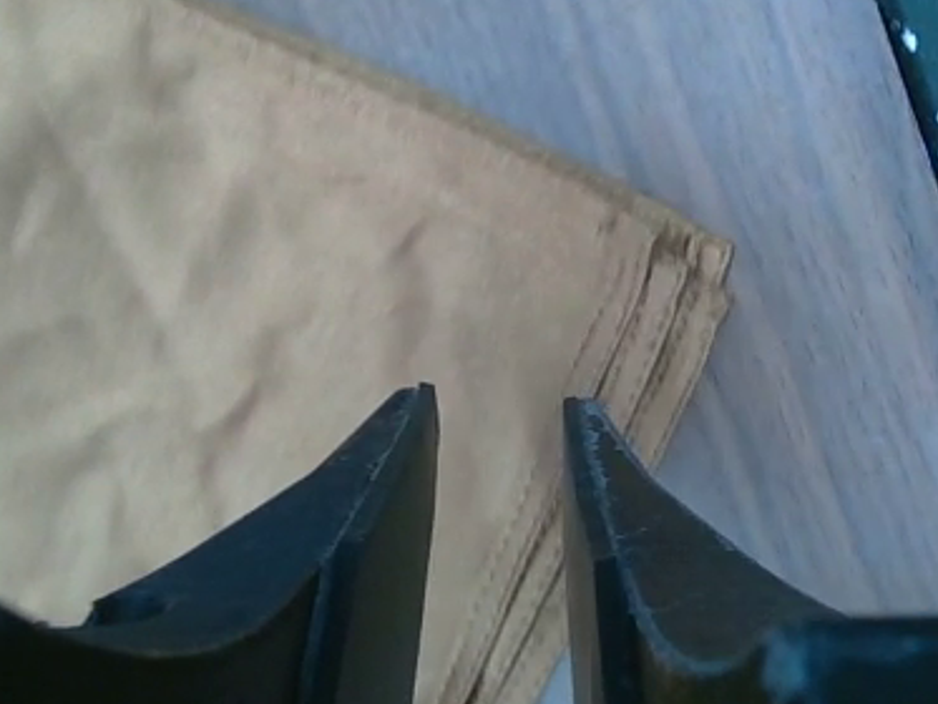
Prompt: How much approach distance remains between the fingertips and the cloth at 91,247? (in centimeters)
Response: Approximately 5.9 centimeters

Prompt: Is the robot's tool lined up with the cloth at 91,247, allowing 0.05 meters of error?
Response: No

